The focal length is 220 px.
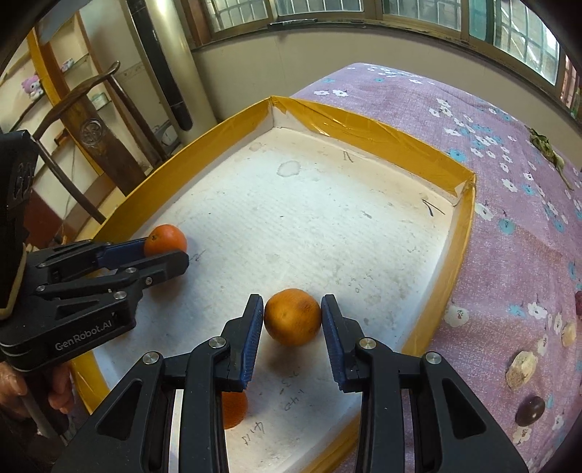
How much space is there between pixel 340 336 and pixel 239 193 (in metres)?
0.151

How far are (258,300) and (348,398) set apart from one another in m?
0.078

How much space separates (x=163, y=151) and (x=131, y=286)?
2.887 ft

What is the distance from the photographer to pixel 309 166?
0.199 metres

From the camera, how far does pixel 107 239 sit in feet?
0.490

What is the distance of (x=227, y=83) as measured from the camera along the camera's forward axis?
1.352 meters

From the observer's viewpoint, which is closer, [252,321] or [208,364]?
[208,364]

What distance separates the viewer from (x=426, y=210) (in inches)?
6.29

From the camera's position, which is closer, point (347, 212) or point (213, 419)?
point (213, 419)

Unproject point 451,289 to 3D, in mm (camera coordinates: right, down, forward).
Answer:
(81, 23, 89)

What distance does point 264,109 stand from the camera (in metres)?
0.217

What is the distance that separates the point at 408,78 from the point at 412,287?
435 millimetres

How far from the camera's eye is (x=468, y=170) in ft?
0.421

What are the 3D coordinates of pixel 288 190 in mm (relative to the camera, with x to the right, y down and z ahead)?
(0, -44, 186)

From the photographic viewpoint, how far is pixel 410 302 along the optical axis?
0.126 metres

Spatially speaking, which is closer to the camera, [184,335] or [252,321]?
[252,321]

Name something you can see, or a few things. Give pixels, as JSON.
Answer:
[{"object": "purple flowered cloth", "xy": [509, 236]}]

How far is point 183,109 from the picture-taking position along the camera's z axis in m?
1.300
